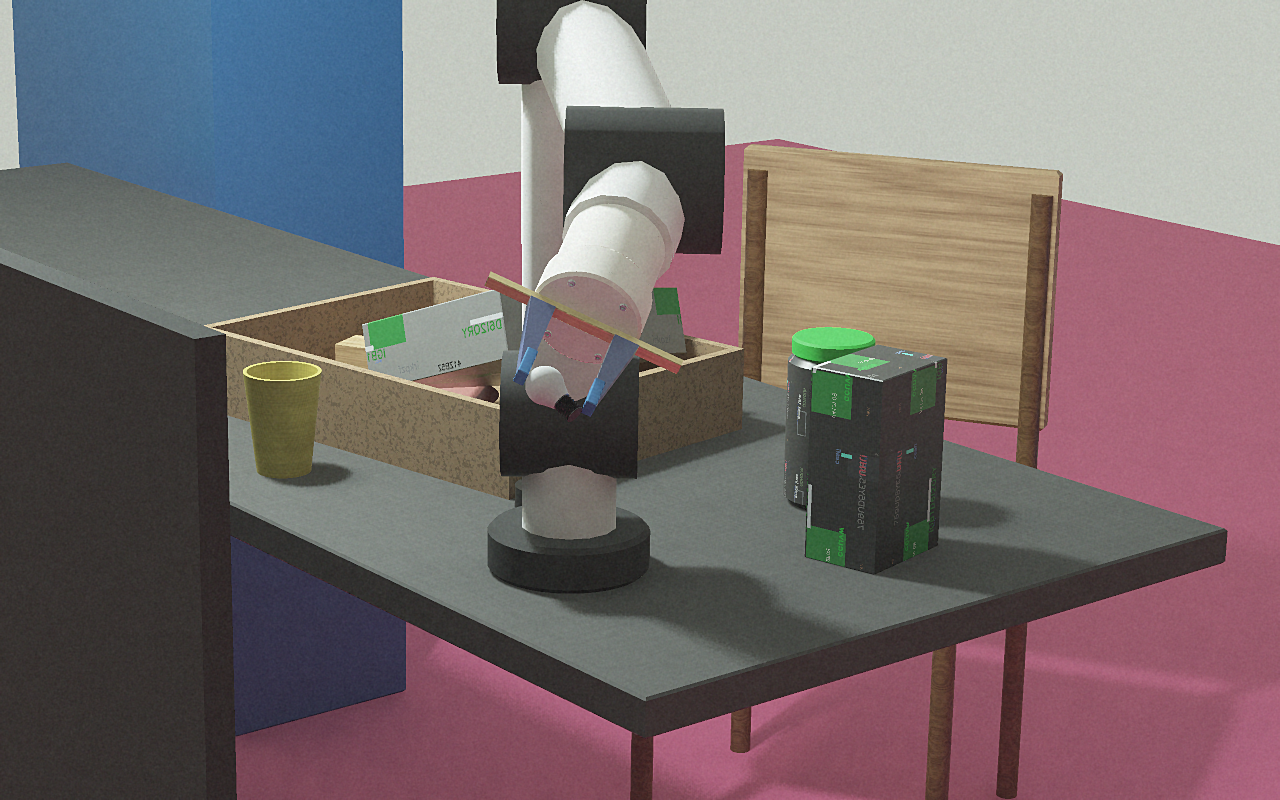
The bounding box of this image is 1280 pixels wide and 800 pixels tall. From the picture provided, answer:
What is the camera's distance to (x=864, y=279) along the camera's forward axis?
3432mm

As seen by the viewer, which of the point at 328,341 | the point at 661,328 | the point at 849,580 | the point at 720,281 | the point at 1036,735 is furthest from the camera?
the point at 720,281

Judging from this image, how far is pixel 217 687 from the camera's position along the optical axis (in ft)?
4.95

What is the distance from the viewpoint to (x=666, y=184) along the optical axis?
5.415ft

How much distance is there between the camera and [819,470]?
2.00 metres

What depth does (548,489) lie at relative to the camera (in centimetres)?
194.4

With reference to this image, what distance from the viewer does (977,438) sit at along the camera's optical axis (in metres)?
5.20

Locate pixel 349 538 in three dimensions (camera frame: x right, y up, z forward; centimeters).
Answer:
(-22.7, -10.8, 205.4)

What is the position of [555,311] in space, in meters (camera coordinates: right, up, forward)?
(-0.051, 0.053, 1.580)

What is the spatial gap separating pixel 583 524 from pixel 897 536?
24.6cm

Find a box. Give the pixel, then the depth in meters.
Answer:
(875, 458), 1.970 meters

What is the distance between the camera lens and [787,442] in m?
2.15

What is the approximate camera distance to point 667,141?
1659 mm

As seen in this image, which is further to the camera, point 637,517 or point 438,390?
point 438,390

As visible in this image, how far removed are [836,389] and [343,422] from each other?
1.654 feet

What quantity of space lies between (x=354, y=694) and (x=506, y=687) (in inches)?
9.09

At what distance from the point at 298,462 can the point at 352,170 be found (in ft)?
4.72

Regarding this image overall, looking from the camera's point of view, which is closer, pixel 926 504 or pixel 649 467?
pixel 926 504
